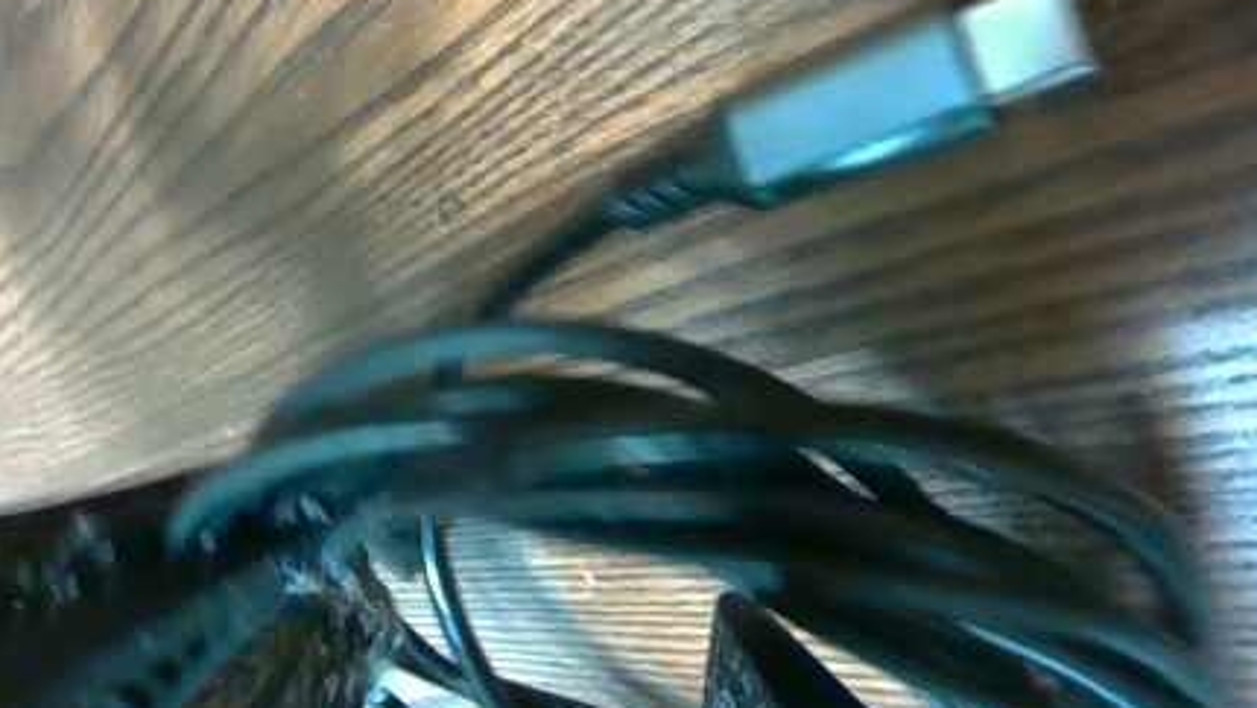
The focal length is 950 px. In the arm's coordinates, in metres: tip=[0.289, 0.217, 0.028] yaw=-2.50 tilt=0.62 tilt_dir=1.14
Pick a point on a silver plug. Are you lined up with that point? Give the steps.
Silver plug: pixel (904, 98)
Spot straight below the gripper: (621, 526)
Gap right in the image ≈ 0.013 m
Gap up in the image ≈ 0.048 m
Image right, in the arm's axes = (cos(yaw), sin(yaw)) = (cos(-2.50), sin(-2.50)) = (-0.801, -0.598)
Image up, in the arm's axes = (-sin(yaw), cos(yaw)) = (0.598, -0.801)
Move = gap right · image right + gap up · image up = 0.013 · (-0.801, -0.598) + 0.048 · (0.598, -0.801) = (0.018, -0.046) m
Target = tip + move = (0.289, 0.217) + (0.018, -0.046) = (0.307, 0.171) m
Length of the move = √(0.018² + (-0.046)²) = 0.049 m
Lined up (within 0.02 m)? 0.049 ≥ 0.02, so no
